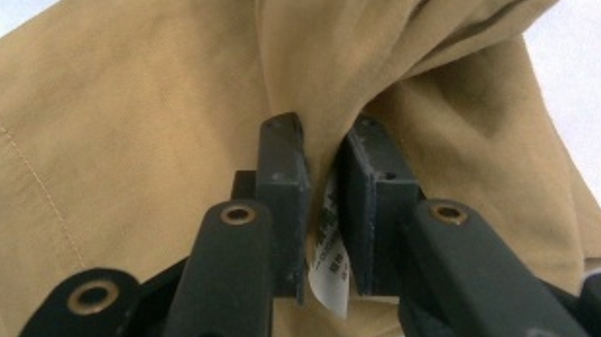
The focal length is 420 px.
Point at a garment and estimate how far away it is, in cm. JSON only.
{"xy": [109, 103], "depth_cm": 14.8}
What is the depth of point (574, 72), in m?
0.163
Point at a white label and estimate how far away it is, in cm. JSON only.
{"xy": [332, 264], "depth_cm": 9.1}
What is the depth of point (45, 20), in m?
0.161
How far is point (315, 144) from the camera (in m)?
0.092
